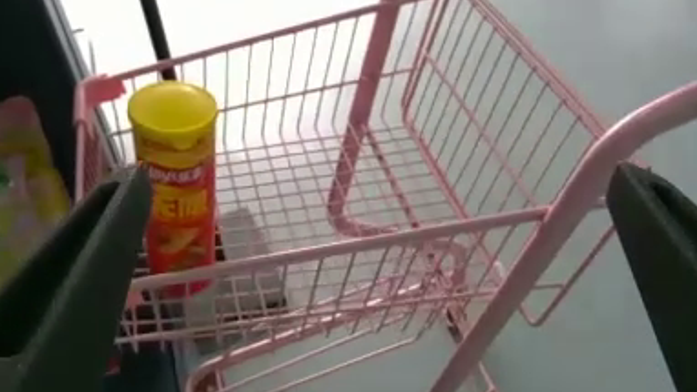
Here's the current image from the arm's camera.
Seen from the camera, which is farther off, the spot at column 624, row 374 or the spot at column 548, row 28?

the spot at column 548, row 28

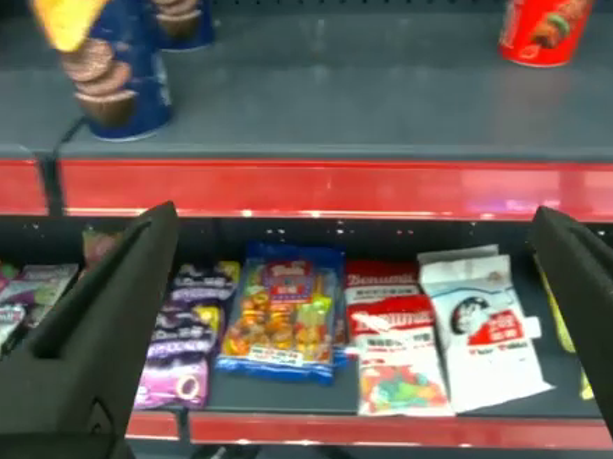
Seen from the camera, which is farther off, the blue can @ column 106, row 52 or the spot at column 218, row 422?

the spot at column 218, row 422

